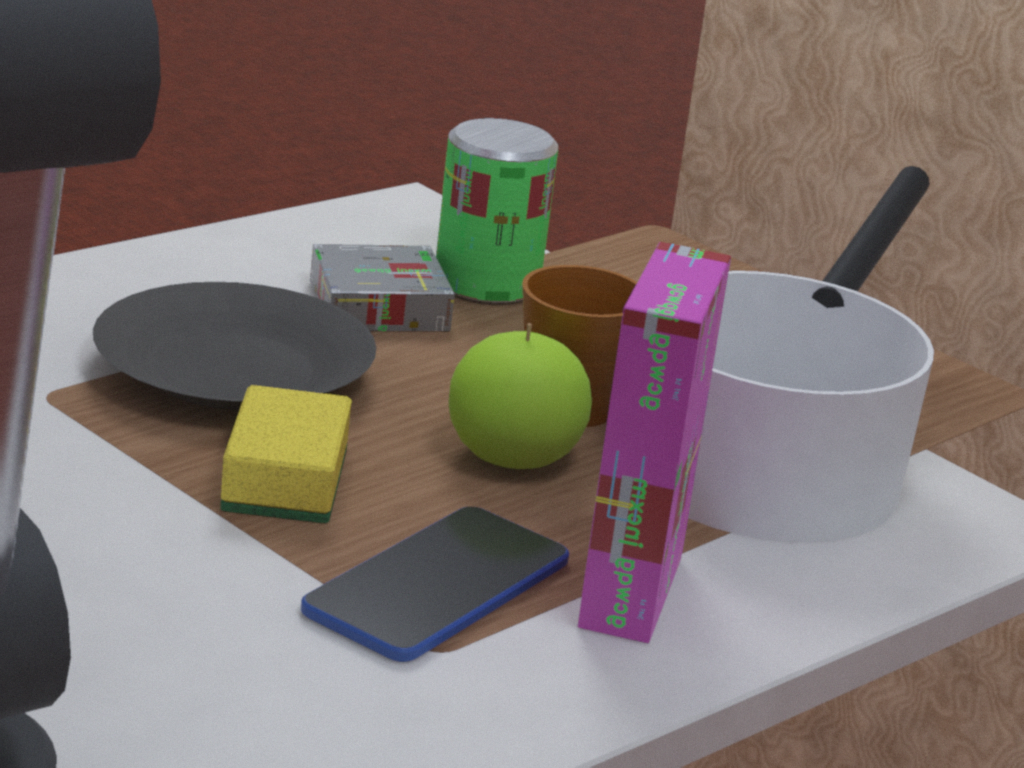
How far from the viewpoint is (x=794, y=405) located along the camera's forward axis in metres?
1.275

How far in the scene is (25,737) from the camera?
1.003 meters

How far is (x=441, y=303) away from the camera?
1.512 meters

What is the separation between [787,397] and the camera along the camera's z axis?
4.178 feet

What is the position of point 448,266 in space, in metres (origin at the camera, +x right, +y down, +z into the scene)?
(-0.043, -0.079, 1.567)

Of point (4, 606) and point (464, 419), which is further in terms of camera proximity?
point (464, 419)

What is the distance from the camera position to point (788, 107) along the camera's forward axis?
188.3 centimetres

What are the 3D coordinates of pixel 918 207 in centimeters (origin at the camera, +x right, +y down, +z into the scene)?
(31.7, -13.7, 180.4)

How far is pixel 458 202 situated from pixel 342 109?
3.152m

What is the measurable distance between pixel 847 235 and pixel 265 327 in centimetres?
58.2

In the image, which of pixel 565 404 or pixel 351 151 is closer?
pixel 565 404

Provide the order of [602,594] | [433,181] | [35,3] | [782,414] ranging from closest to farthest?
1. [35,3]
2. [602,594]
3. [782,414]
4. [433,181]

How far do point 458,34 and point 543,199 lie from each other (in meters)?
3.714

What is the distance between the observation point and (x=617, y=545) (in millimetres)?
1178

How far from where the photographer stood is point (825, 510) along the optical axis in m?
1.310

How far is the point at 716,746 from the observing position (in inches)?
45.83

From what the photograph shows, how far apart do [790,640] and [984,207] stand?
63.8 cm

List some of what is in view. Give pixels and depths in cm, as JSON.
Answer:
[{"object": "box", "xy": [384, 285], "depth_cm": 150.9}, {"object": "plate", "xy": [232, 341], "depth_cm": 146.2}]
